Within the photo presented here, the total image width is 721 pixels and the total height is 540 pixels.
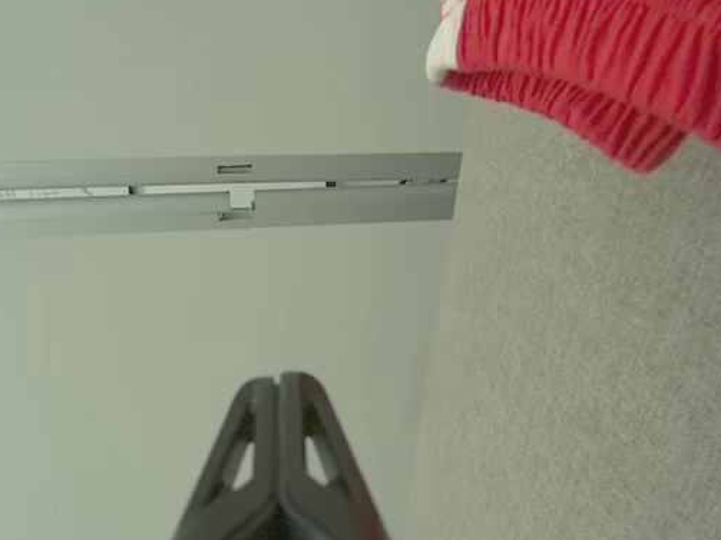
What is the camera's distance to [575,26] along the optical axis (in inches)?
5.41

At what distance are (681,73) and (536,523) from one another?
0.726 feet

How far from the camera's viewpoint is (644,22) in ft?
0.42

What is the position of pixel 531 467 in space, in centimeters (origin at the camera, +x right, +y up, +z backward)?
(7.1, -8.3, -30.3)

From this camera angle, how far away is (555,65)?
0.14 m

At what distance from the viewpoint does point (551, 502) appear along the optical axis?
0.939 ft

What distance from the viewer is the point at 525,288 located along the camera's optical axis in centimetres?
31.3

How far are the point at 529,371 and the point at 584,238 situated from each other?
0.225 feet

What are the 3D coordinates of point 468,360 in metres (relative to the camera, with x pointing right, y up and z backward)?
(0.058, -0.050, -0.396)

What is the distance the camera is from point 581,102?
0.16 meters

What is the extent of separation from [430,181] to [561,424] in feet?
1.59

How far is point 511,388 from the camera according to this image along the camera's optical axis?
32.6 centimetres

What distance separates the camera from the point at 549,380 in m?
0.29

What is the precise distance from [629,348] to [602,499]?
0.06 m

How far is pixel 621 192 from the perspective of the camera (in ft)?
0.79

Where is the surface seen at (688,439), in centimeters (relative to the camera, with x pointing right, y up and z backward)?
(9.0, -4.7, -20.6)
